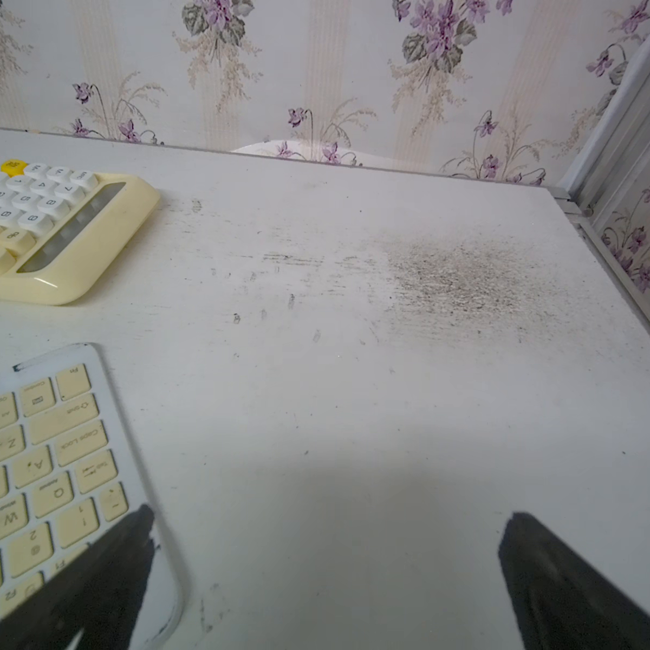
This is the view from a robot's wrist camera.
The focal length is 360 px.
Question: In the camera on the hand, the calculator at pixel column 33, row 228 is how much up or down from the gripper center line?
Answer: 32 millimeters up

Question: How far does the TCP still need to travel forward to reach the level of the calculator at pixel column 33, row 228?
Answer: 180 millimeters

Question: Does reaching the calculator at pixel column 33, row 228 mean moving the hand left or right?
Answer: left

